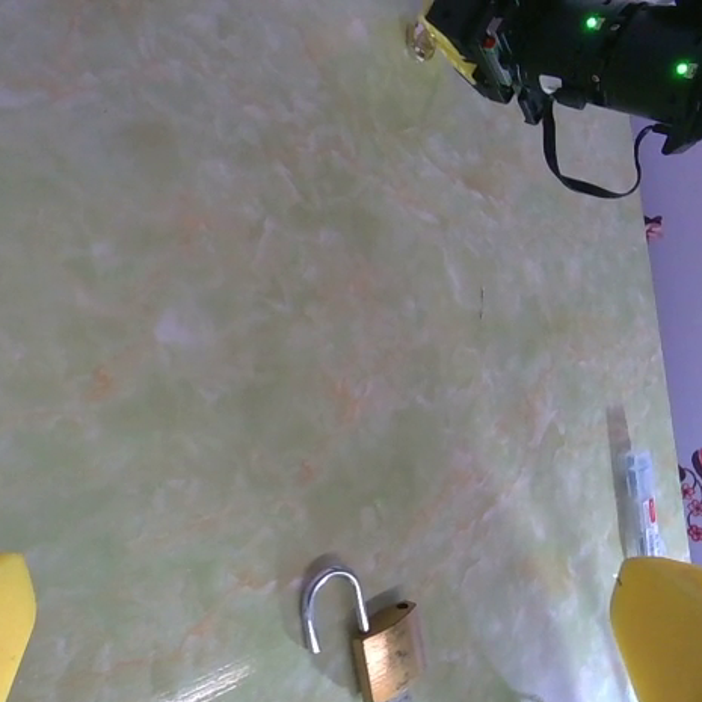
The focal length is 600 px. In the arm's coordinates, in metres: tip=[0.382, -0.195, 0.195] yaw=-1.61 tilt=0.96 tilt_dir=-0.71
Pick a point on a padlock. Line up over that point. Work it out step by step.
Padlock: pixel (385, 654)
Where the gripper would land: (18, 499)
Offset right in the picture ≈ 0.195 m
Offset up in the picture ≈ -0.087 m
Picture right, in the arm's axes = (cos(yaw), sin(yaw)) = (cos(-1.61), sin(-1.61)) = (-0.039, -0.999)
Picture up, in the arm's axes = (-sin(yaw), cos(yaw)) = (0.999, -0.039)
Move = offset right * picture right + offset up * picture up = 0.195 * (-0.039, -0.999) + (-0.087) * (0.999, -0.039) = (-0.095, -0.191) m
Target = tip + move = (0.382, -0.195) + (-0.095, -0.191) = (0.287, -0.386) m
Distance to move = sqrt((-0.095)^2 + (-0.191)^2) = 0.213 m
Lined up already (within 0.02 m)? 0.213 >= 0.02, so no
